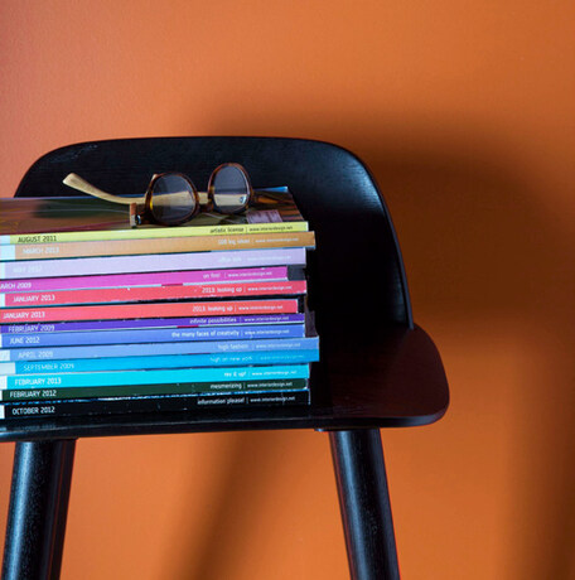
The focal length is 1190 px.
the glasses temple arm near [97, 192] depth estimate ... 107.2 centimeters.
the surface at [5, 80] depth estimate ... 145.1 centimeters.
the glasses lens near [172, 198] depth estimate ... 100.6 centimeters.
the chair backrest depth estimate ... 131.9 centimeters.
